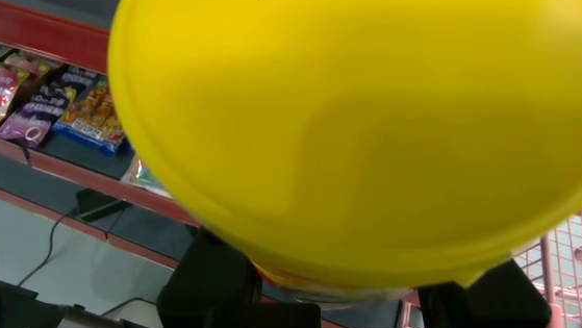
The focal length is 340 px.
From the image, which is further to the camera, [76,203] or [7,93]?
[76,203]

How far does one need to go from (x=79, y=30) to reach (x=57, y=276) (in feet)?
3.698

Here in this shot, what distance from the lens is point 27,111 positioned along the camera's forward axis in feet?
2.503

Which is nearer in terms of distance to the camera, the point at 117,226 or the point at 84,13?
the point at 84,13

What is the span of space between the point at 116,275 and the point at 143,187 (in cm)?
60.8

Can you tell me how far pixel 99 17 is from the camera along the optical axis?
0.296 m

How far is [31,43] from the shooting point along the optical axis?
32.0 centimetres

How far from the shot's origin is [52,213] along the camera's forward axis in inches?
43.72

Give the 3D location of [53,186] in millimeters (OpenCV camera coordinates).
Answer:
(-761, 73, 1125)

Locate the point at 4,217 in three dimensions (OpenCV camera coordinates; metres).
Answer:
(-0.998, 0.185, 1.234)

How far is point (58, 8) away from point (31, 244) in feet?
3.877

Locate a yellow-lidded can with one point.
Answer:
(369, 124)

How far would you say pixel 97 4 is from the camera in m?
0.306

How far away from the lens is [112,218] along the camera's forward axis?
1.080m

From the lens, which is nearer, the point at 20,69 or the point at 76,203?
the point at 20,69

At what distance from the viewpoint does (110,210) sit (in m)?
1.080

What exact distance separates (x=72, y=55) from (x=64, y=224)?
989 mm

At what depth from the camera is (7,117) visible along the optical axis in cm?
76.7
